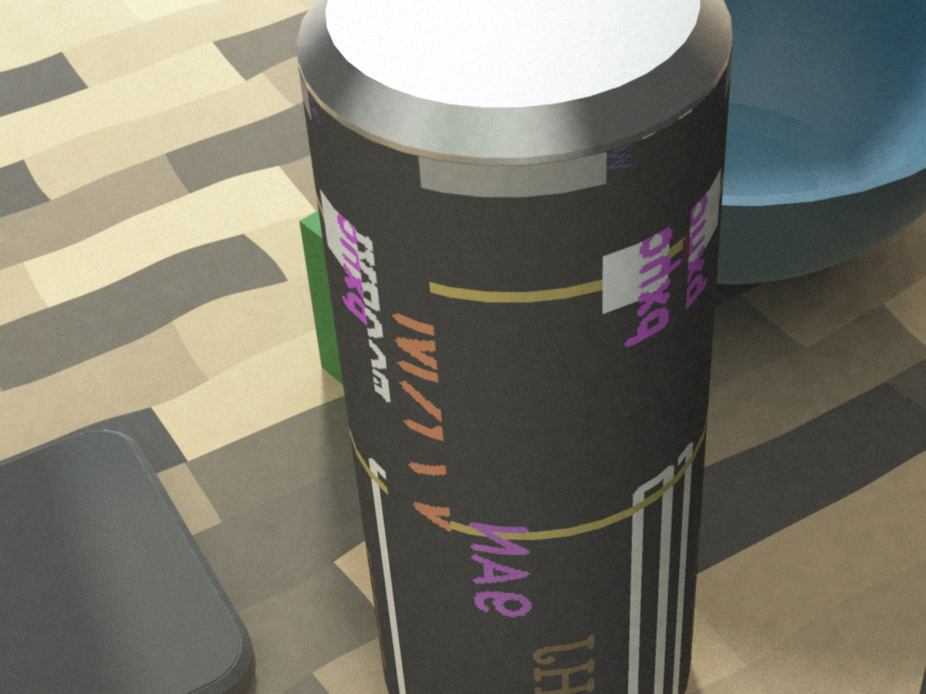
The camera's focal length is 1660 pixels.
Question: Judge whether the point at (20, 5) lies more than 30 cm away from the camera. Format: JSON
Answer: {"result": true}

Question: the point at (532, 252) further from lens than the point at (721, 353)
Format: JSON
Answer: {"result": false}

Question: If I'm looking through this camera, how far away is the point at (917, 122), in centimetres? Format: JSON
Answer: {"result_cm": 37.5}

